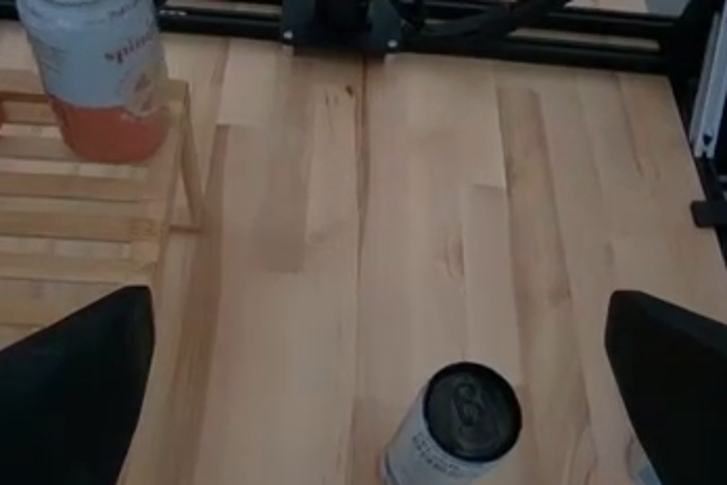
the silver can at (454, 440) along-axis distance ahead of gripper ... 7.6 inches
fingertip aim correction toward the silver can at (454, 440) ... 2.0 inches to the right; 7.0 inches down
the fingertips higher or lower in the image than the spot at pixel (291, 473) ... higher
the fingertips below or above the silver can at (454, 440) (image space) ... above
